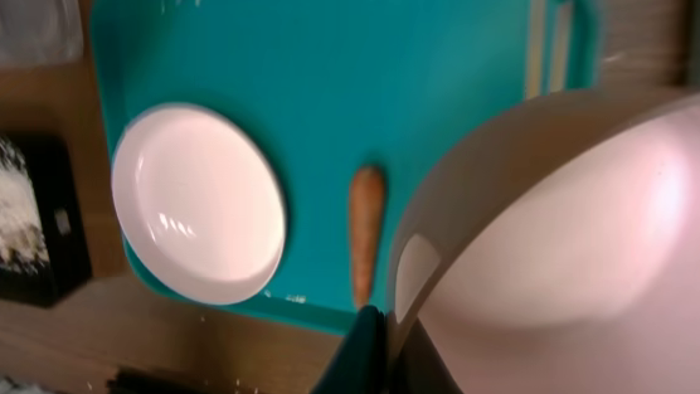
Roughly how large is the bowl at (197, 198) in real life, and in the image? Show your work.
Actual span ≈ 18.5 cm
Edge pixels: (125, 131), (270, 276)
Span in pixels = √((270 − 125)² + (276 − 131)²) = 205 px
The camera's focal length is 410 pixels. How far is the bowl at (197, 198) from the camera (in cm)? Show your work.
Depth = focal length × actual span / span in pixels = 410 × 18.5 / 205 = 37.0 cm
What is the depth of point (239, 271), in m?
0.391
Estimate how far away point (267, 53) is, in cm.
33.1
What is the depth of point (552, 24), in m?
0.270
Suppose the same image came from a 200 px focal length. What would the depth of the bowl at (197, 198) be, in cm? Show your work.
Depth = focal length × actual span / span in pixels = 200 × 18.5 / 205 = 18.0 cm
